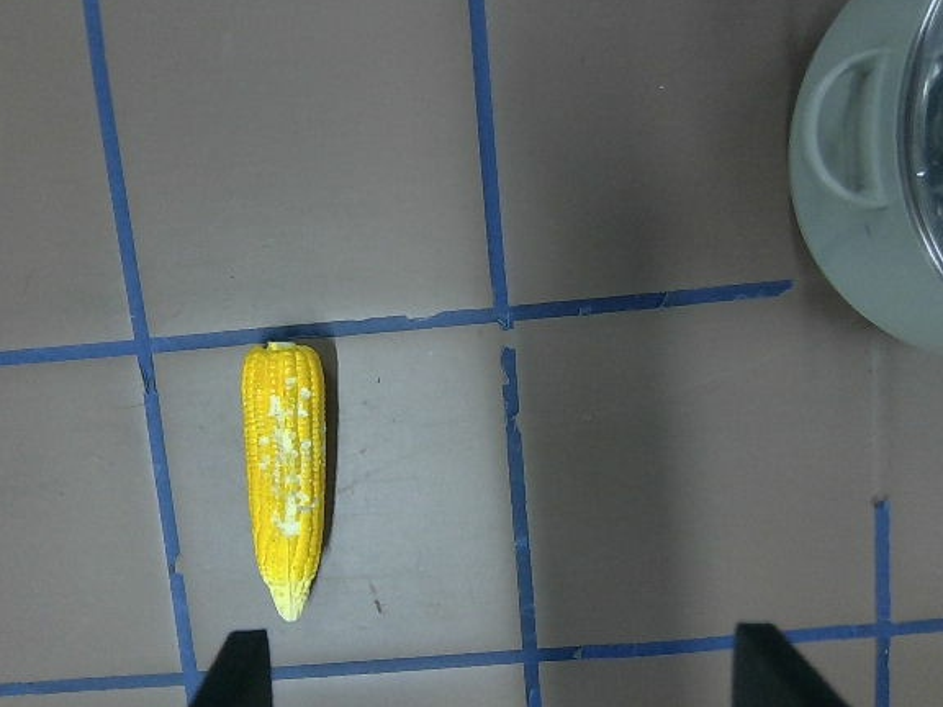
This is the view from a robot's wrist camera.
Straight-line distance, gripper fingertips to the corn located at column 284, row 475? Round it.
Approximately 13 in
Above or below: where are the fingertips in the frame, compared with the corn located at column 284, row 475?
Below
